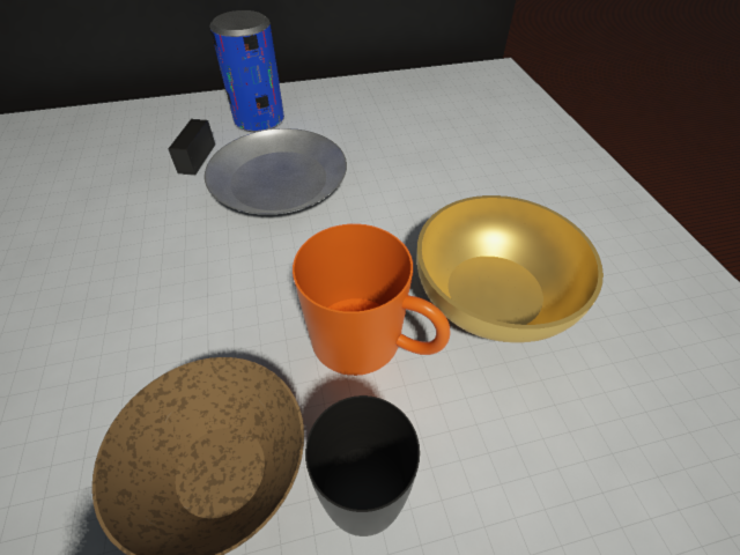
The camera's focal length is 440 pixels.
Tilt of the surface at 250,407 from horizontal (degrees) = 54
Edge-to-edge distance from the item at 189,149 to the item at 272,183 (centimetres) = 2.0
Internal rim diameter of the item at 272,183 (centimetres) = 15.3
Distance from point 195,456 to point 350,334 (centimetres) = 13.3
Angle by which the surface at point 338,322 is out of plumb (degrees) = 2
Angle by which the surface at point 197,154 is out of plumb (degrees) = 0
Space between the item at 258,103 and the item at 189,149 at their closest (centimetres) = 4.1
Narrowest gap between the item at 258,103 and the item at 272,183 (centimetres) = 2.6
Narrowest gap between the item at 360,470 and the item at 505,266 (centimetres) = 9.8
